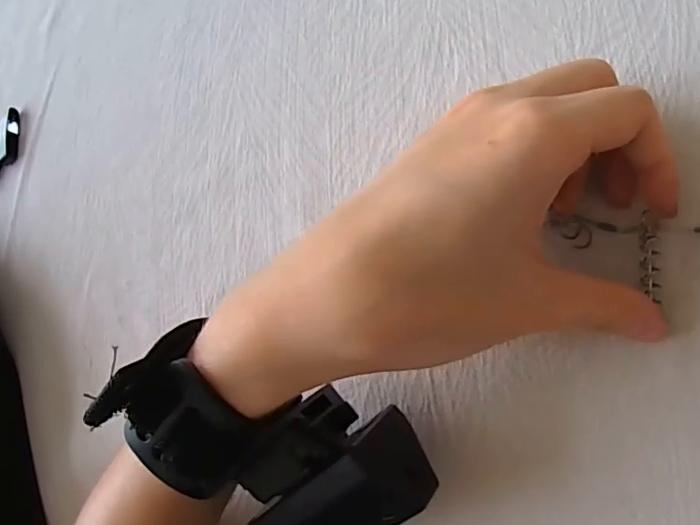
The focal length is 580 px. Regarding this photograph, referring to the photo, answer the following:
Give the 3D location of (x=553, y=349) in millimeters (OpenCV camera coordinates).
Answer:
(66, 29, 178)

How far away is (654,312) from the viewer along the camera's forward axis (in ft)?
0.506

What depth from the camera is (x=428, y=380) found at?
19.5cm

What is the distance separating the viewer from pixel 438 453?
0.190m

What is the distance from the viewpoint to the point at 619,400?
166 mm

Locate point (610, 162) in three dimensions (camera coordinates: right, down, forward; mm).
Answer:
(84, -34, 174)

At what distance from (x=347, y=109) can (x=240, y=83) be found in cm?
6.2

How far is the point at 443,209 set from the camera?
0.131 metres

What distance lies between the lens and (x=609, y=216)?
175mm

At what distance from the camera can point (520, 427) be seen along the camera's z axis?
17.9 cm

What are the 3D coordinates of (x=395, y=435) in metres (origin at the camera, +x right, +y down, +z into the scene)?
(0.012, 0.052, 0.169)

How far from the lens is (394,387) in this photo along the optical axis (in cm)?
20.0

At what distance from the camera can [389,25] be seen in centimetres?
22.4
